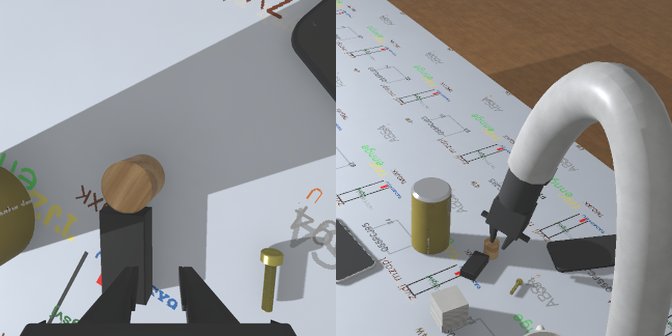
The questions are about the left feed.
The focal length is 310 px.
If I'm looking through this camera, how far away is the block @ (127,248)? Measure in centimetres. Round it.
17 cm
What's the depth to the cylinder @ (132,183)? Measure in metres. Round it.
0.15 m
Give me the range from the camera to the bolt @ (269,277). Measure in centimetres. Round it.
16 cm
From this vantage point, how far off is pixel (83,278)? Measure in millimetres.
197 mm
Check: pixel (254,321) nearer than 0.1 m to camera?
no
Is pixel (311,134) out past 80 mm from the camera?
yes
